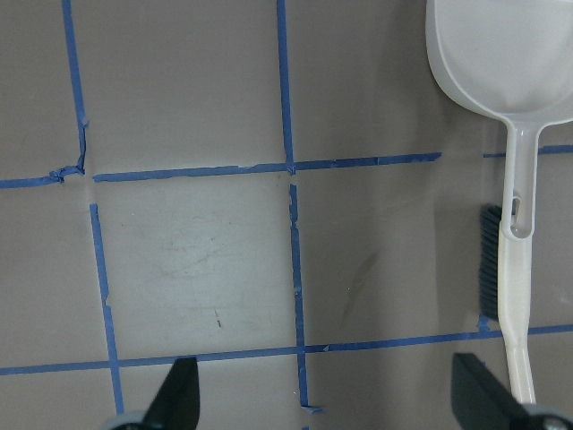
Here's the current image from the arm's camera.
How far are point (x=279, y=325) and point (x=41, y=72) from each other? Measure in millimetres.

Close to 412 millimetres.

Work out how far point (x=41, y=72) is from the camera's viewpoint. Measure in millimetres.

Somewhere near 473 millimetres.

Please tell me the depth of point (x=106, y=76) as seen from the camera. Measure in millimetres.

Estimated at 476 millimetres.

